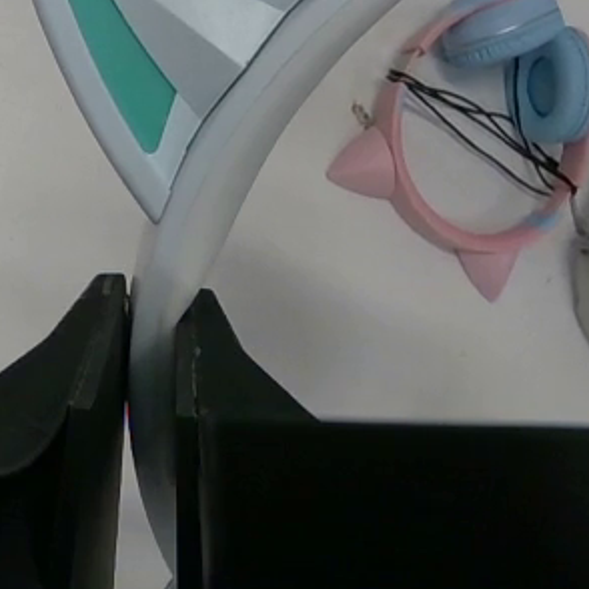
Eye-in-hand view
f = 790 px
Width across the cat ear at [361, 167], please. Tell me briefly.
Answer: I'd estimate 4 cm.
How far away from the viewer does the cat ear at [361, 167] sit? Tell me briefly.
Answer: About 55 cm from the camera.
